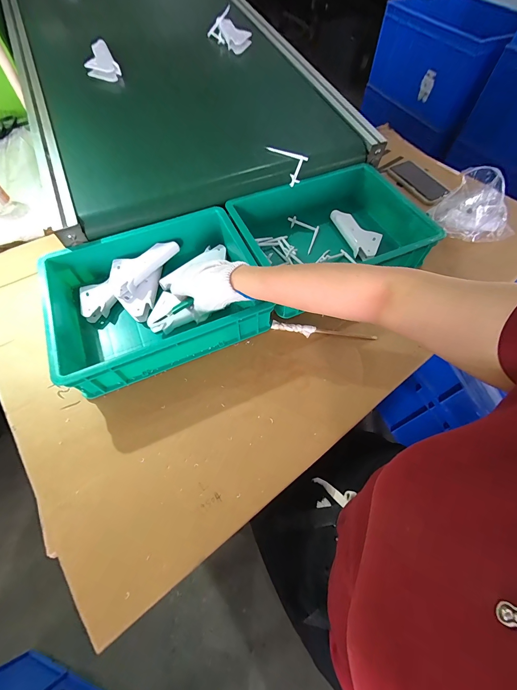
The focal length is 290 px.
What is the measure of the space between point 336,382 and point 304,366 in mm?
58

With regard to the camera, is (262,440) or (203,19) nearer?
(262,440)

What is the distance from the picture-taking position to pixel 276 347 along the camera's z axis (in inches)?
20.42

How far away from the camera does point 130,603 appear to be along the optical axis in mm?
349

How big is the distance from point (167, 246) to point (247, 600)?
3.532 feet

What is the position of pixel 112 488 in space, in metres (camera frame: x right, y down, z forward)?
(-0.201, 0.198, 0.408)

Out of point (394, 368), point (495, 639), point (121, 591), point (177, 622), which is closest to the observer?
point (495, 639)

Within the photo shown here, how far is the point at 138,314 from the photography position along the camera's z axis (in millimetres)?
523

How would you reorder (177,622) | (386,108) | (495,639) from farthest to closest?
1. (386,108)
2. (177,622)
3. (495,639)

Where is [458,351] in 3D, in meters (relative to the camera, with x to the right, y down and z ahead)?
(0.200, 0.006, 0.291)

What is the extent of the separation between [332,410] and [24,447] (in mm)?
454

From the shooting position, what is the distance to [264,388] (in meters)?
0.49

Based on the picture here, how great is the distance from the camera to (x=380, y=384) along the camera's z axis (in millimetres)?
479

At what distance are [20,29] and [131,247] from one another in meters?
0.72

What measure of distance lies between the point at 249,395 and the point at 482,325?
12.64 inches

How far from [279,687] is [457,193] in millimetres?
1346

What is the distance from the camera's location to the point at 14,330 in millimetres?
530

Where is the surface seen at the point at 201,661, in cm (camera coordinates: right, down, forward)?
(-16.6, 93.7, 87.5)

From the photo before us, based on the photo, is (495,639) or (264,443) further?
(264,443)

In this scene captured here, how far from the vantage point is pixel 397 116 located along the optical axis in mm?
1818

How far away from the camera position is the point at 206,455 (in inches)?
16.93

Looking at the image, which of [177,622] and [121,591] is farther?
[177,622]

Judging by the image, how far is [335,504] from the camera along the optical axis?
1.391ft
